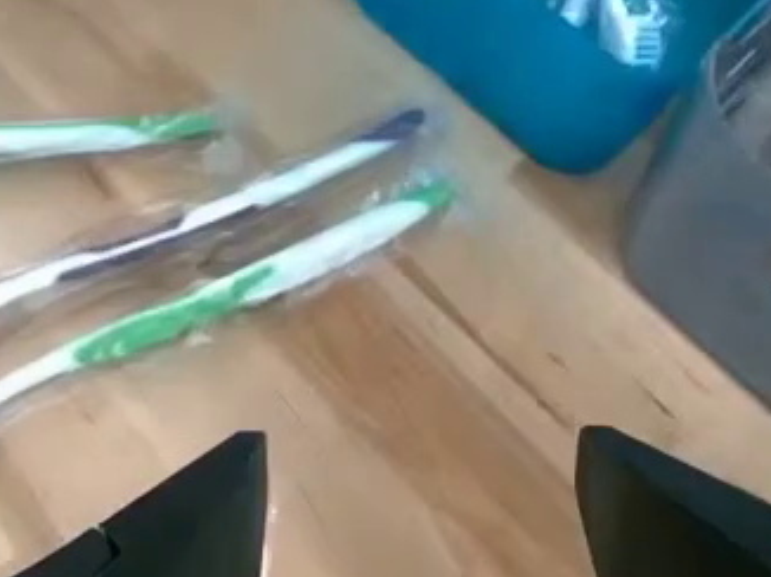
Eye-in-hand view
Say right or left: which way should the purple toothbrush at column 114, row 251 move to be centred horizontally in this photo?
Right.

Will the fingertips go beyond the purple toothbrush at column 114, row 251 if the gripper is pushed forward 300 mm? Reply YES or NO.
YES.

